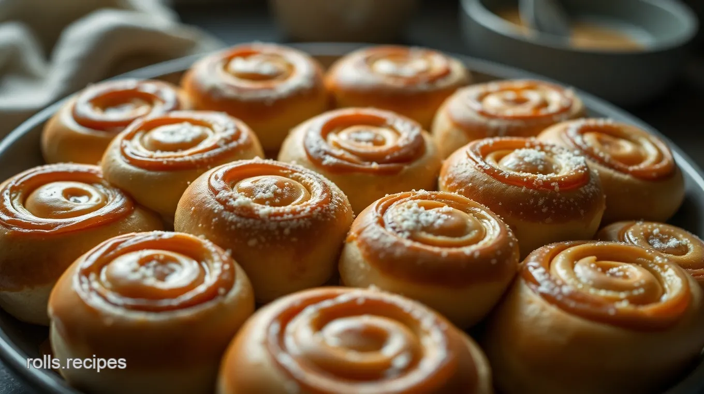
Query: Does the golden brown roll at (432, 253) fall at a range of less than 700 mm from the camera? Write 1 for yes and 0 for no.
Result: 1
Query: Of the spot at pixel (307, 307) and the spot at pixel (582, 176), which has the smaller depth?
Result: spot at pixel (307, 307)
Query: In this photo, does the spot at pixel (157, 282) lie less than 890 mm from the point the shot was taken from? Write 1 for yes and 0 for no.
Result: 1
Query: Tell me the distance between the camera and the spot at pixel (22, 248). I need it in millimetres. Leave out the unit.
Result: 404
